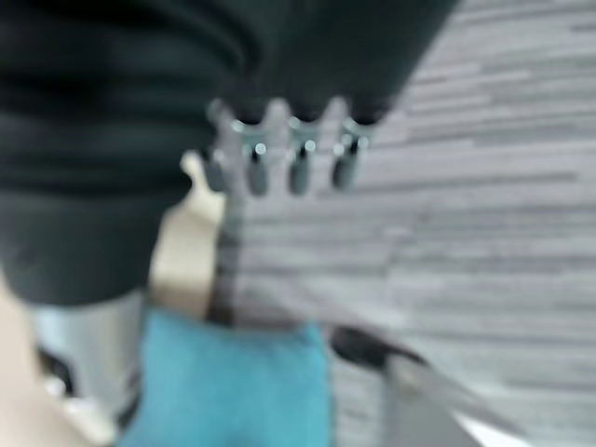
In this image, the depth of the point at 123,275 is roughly 0.081 meters.
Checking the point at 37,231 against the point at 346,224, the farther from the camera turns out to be the point at 346,224.
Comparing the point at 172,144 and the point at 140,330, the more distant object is the point at 140,330.
